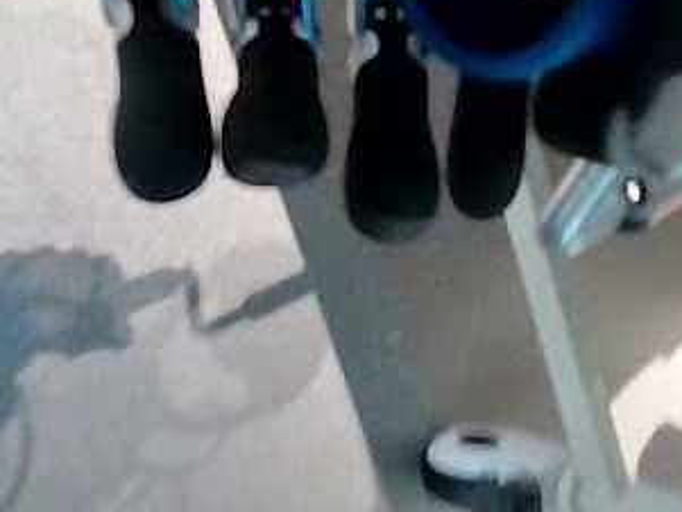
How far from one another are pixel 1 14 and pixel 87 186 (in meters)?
0.139

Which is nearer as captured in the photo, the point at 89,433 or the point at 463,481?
the point at 89,433

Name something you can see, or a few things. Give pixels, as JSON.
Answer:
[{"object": "bed caster", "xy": [492, 476]}]

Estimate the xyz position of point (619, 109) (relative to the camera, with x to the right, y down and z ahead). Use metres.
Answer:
(0.035, -0.019, 0.089)

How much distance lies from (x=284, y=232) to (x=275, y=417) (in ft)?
0.586

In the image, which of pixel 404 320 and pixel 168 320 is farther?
pixel 404 320

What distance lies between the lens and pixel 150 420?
1.947ft

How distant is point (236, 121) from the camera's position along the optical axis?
120 millimetres

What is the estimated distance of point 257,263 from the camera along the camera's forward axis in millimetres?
665

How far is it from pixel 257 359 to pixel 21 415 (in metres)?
0.206

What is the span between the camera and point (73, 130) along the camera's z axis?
563mm

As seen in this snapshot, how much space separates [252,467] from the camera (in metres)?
0.653

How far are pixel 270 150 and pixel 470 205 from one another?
0.133 ft

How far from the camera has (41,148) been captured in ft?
1.794

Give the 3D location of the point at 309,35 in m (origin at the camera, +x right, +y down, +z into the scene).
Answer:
(-0.006, -0.041, 0.130)

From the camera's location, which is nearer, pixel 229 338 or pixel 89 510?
pixel 89 510

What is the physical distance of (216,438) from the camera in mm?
631

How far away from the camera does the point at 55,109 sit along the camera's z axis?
1.822 ft
